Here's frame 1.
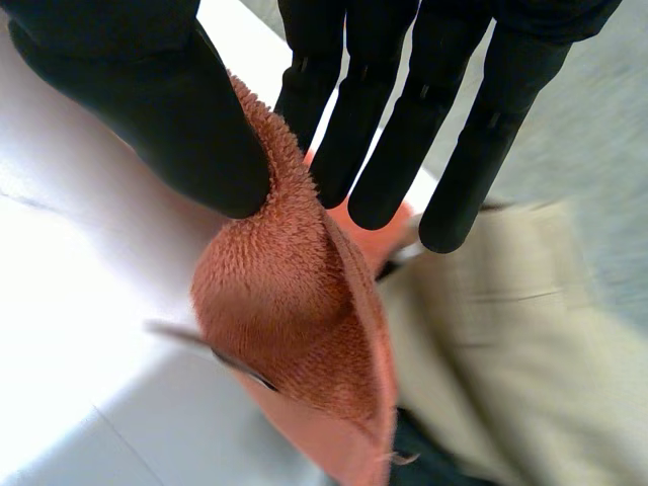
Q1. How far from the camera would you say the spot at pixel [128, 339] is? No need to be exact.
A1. Roughly 8 inches

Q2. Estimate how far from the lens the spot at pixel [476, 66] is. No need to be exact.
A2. Roughly 21 inches

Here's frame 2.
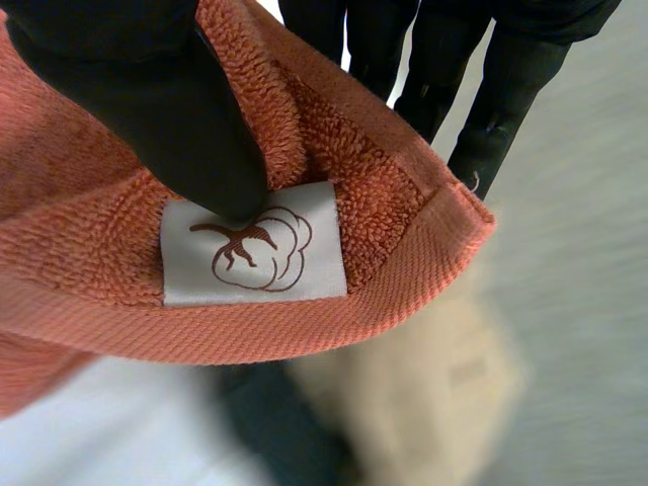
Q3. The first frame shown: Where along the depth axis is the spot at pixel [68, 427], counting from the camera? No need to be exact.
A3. Roughly 7 inches

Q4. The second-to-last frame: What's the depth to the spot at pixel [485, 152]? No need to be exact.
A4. Roughly 5 inches

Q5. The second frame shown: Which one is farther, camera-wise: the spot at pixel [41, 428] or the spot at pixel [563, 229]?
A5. The spot at pixel [563, 229]

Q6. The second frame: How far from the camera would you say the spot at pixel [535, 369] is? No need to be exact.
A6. Roughly 25 inches

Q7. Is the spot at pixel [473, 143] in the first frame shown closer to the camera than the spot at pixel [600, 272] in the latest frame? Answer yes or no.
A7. Yes

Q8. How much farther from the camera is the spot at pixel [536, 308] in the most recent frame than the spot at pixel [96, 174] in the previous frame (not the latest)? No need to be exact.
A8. 14 inches

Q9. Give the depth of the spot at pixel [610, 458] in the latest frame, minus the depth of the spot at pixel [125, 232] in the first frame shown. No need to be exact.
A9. 15 inches

